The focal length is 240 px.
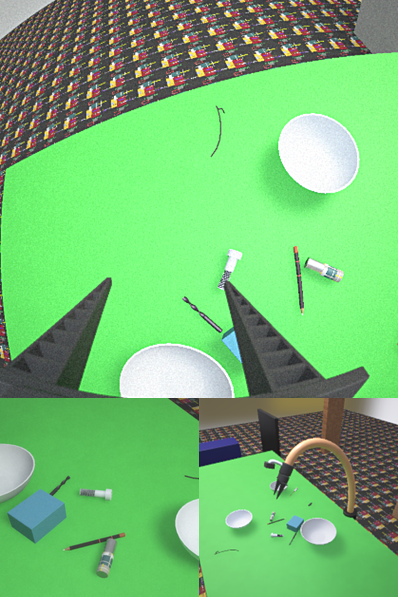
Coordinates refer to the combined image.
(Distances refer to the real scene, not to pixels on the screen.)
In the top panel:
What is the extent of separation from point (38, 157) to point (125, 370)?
58.1 centimetres

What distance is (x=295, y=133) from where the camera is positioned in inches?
16.79

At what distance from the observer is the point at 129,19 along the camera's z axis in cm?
174.7

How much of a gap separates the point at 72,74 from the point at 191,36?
1027 millimetres

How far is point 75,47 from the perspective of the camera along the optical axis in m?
1.795

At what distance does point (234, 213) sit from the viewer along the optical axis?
0.430 meters

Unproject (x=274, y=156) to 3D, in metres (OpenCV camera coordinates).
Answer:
(0.147, -0.080, 0.446)

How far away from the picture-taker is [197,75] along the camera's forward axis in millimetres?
1366

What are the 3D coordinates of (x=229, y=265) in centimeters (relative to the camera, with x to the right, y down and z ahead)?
(5.1, 10.8, 38.6)

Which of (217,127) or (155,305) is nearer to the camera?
(155,305)

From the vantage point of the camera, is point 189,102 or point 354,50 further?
point 354,50

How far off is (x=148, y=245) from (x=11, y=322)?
45.8 cm

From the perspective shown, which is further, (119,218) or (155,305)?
(119,218)

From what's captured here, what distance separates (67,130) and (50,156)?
3.574 ft

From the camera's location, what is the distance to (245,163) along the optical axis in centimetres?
45.3

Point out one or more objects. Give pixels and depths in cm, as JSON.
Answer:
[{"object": "battery", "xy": [323, 270], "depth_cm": 35.4}, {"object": "pencil", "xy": [298, 278], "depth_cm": 37.0}, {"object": "bowl", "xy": [174, 375], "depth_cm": 35.6}, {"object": "bolt", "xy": [230, 266], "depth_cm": 38.5}]

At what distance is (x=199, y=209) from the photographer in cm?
44.3

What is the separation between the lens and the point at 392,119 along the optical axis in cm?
41.7
